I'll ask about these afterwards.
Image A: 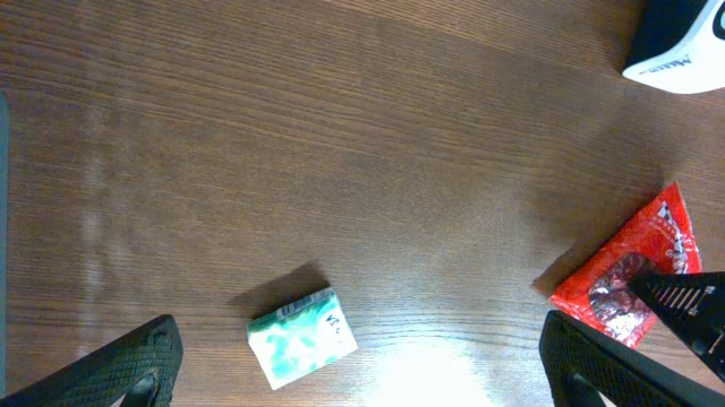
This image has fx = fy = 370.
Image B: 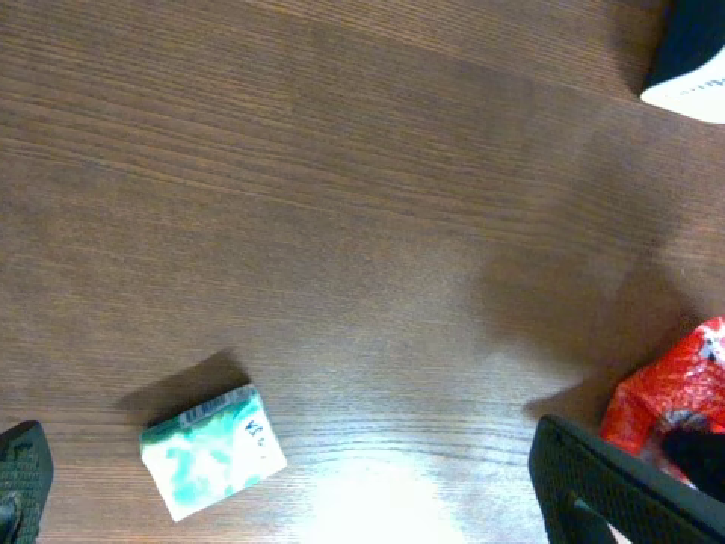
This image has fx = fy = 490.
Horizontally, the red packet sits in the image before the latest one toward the right.
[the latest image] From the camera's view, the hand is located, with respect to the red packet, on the left.
